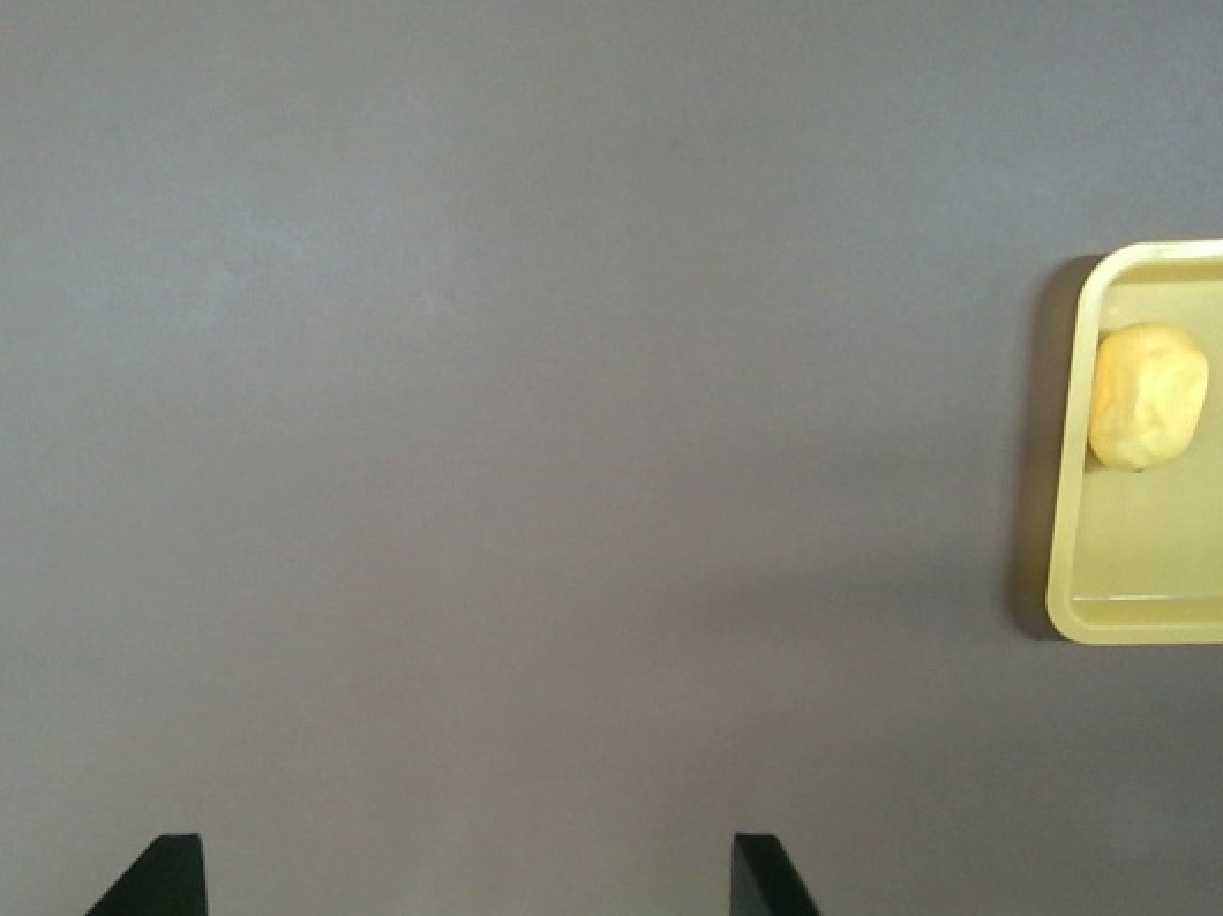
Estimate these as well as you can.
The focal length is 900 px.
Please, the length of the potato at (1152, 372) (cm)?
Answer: 9
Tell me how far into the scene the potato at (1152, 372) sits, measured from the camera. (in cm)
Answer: 56
